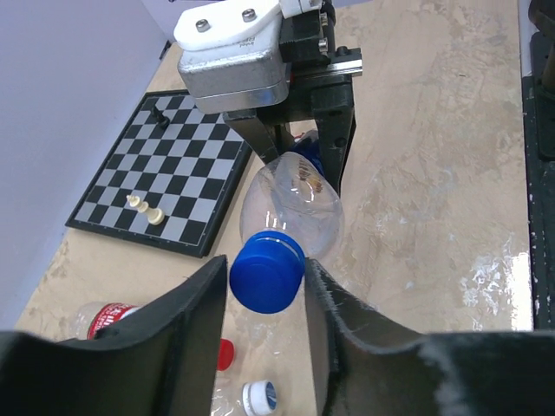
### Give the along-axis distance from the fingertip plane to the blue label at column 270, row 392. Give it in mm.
About 6 mm.

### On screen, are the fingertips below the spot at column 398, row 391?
No.

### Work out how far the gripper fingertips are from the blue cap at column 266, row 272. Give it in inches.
The blue cap at column 266, row 272 is 0.6 in away.

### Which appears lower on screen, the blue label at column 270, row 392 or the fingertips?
In the camera image, the blue label at column 270, row 392 appears lower than the fingertips.

